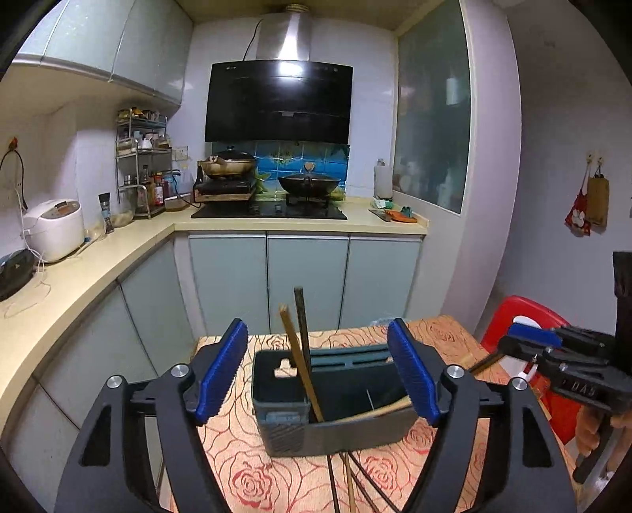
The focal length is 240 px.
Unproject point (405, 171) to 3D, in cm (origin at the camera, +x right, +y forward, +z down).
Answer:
(54.6, 132.9, -55.0)

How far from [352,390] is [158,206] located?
134.0 cm

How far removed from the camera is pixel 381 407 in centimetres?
28.3

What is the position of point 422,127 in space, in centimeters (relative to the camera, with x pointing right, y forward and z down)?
(57.7, 107.8, -72.5)

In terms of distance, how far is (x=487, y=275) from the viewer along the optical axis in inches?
36.73

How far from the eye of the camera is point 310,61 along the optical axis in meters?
1.076

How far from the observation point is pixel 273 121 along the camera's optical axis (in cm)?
121.9

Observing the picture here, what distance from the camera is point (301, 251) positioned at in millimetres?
1088

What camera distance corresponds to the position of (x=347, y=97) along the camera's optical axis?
3.932 feet

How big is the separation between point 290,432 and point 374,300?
1074mm

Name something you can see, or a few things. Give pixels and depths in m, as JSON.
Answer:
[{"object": "tan chopstick", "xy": [300, 362], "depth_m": 0.174}, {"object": "dark chopstick", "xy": [301, 316], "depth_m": 0.221}, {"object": "grey holder", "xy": [283, 430], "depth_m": 0.222}]

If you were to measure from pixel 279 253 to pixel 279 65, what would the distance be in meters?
1.111

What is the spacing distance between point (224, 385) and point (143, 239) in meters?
0.914

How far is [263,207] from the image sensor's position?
1223 mm

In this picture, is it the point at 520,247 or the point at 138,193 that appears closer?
the point at 138,193

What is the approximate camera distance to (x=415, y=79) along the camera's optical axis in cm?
104.1

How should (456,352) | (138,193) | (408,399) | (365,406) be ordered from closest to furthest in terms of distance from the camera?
(408,399) < (365,406) < (456,352) < (138,193)

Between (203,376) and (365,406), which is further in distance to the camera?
(365,406)
